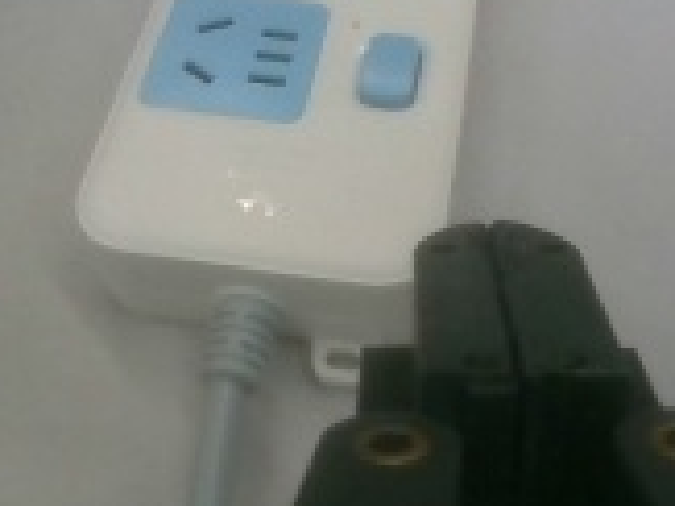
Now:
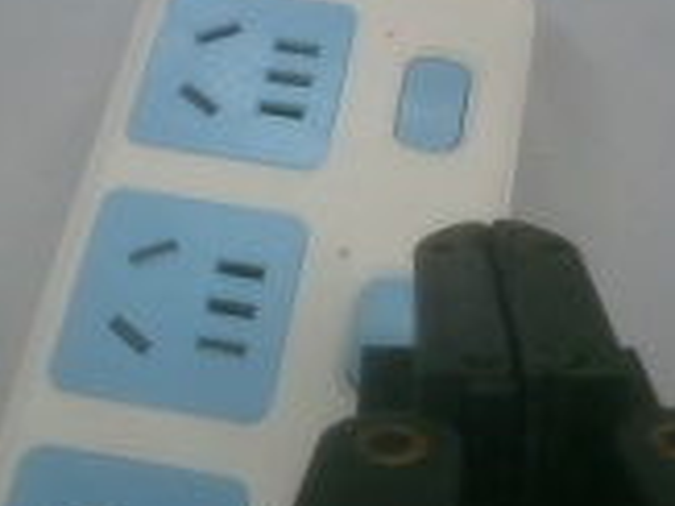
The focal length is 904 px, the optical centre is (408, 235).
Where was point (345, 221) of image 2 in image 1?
out of view
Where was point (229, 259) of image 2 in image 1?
out of view
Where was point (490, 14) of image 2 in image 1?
out of view
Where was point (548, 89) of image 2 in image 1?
out of view
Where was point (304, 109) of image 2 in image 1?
out of view
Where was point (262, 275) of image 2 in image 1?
out of view
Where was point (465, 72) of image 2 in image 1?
out of view
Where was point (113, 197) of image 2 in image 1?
out of view
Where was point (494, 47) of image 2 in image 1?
out of view
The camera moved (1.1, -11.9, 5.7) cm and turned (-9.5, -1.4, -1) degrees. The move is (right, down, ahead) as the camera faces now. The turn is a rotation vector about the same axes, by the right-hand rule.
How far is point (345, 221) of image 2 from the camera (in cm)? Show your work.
Same point in image 1: out of view, so can't triangulate
Depth by eye ≈ 14.7 cm
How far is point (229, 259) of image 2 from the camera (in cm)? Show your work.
Same point in image 1: out of view, so can't triangulate
Depth by eye ≈ 14.4 cm
